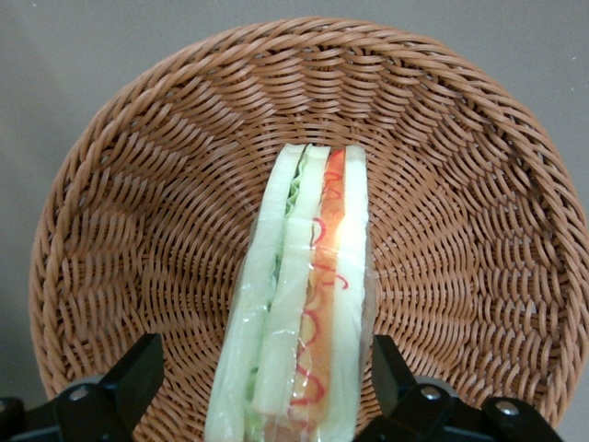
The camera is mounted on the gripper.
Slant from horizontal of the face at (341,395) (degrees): 41 deg
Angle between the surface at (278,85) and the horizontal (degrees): 58 deg
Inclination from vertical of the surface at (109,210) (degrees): 29 deg
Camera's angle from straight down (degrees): 6 deg
